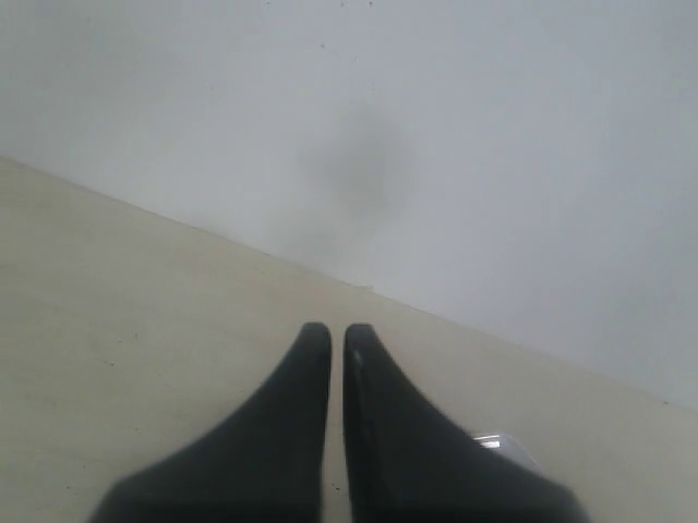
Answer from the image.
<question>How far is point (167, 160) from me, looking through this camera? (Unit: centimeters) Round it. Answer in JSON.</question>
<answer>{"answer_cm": 66}</answer>
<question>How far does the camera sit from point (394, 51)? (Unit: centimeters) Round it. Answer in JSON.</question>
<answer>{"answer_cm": 62}</answer>
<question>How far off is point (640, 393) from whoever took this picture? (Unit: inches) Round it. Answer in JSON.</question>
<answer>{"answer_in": 39}</answer>
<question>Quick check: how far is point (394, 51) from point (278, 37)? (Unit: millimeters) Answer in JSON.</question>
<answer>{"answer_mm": 133}</answer>
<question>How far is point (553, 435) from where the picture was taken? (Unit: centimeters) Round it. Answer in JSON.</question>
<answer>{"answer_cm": 70}</answer>
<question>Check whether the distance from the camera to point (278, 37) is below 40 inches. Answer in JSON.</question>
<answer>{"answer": true}</answer>
